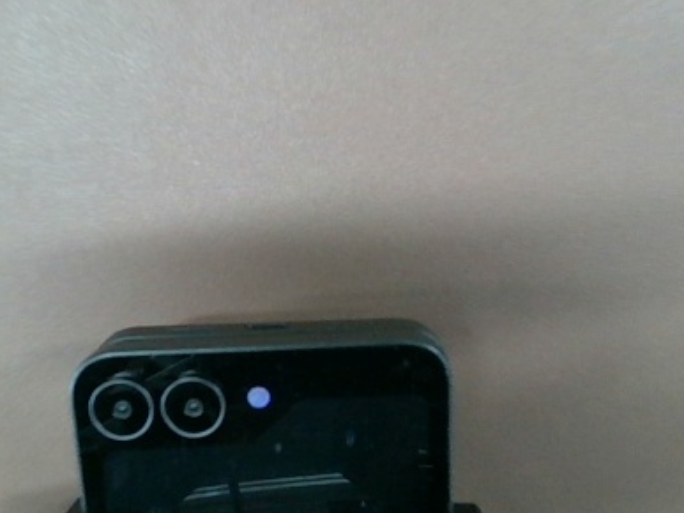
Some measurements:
Seen from the camera, the small squarish black phone at (262, 499) lies at a depth of 12.9 cm.
Along the camera's viewing axis, the spot at pixel (467, 234) is 16.9 cm out.
The small squarish black phone at (262, 499) and the spot at pixel (205, 101) are 8.8 cm apart.
The picture puts the spot at pixel (668, 266) at a depth of 17.7 cm.
